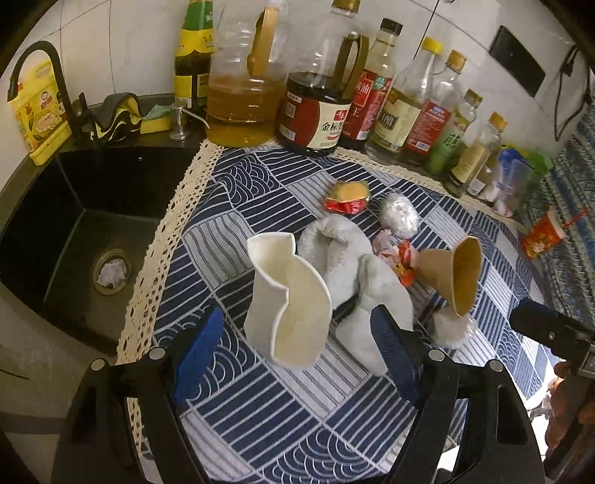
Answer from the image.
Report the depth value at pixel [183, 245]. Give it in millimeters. Approx. 210 millimeters
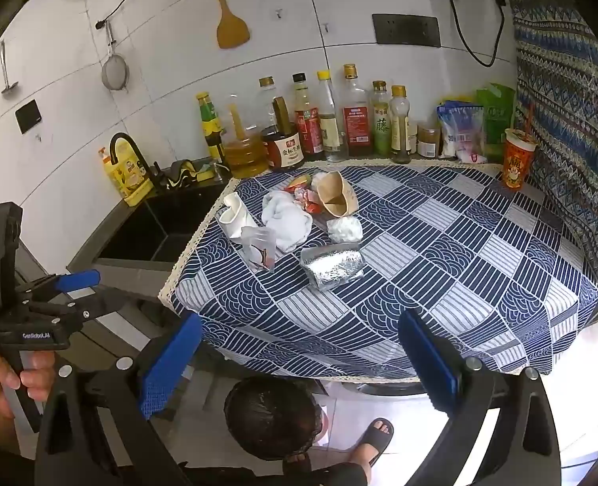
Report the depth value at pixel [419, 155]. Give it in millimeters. Approx. 573 millimeters
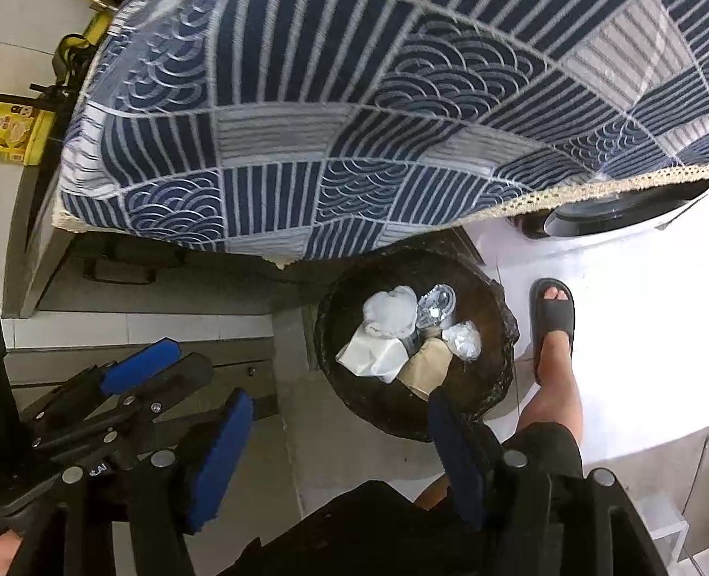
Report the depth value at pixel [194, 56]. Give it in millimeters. Approx. 101 millimeters
